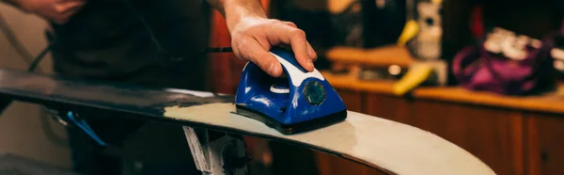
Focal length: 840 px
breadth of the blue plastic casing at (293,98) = 0.11 m
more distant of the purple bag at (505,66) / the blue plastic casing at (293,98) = the purple bag
